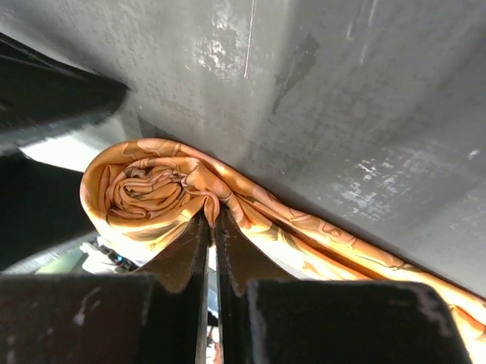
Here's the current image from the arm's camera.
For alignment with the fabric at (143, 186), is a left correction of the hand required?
yes
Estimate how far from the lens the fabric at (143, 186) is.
around 5.3 inches
